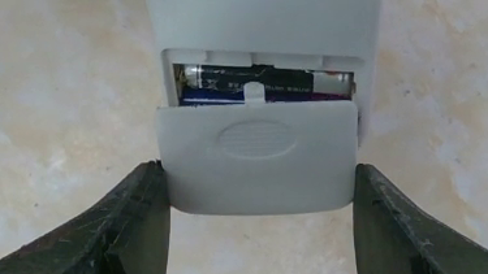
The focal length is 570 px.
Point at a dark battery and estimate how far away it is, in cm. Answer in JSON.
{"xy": [204, 77], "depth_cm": 13.6}
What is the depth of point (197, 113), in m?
0.13
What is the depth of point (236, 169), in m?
0.14
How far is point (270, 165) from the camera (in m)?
0.14
